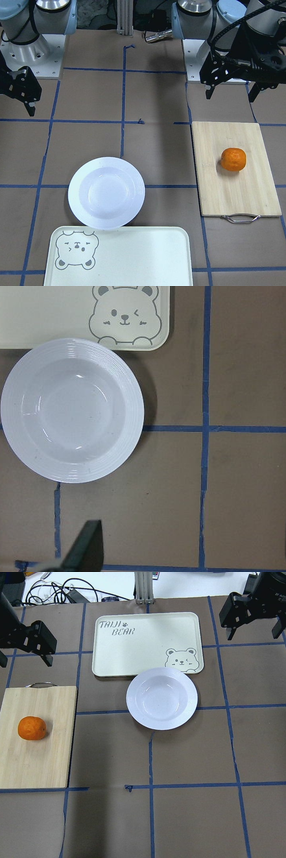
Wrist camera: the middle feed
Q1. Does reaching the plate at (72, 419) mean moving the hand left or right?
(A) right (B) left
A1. B

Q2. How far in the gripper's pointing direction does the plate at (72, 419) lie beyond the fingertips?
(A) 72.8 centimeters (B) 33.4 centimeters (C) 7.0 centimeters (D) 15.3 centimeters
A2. B

